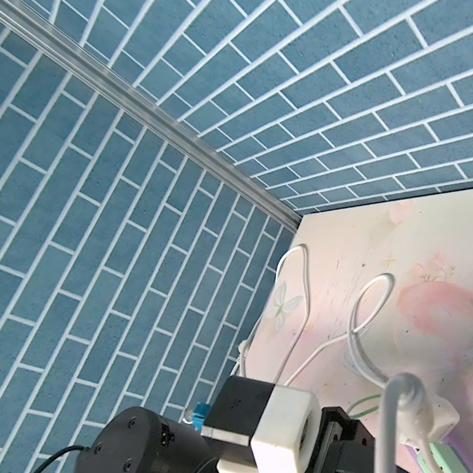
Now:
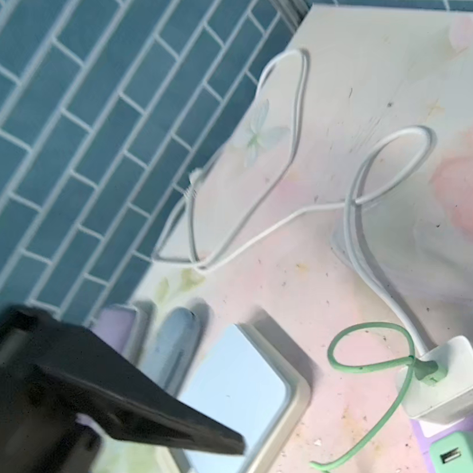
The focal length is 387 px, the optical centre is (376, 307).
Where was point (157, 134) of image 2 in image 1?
[214, 325]
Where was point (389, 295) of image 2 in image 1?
[387, 384]
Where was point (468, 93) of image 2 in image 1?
[408, 246]
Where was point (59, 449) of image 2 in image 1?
moved
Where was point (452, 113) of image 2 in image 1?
[401, 260]
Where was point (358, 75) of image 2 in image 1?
[340, 251]
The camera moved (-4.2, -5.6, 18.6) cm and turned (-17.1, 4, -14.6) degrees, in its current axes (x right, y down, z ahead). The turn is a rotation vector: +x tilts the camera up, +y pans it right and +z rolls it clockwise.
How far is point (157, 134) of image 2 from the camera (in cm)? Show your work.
Same point in image 1: (214, 325)
Lens distortion: small, but non-square pixels can throw off triangulation
Depth ≈ 59.8 cm
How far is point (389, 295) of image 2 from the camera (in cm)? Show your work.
Same point in image 1: (387, 384)
Lens distortion: small, but non-square pixels can throw off triangulation
Depth ≈ 37.8 cm
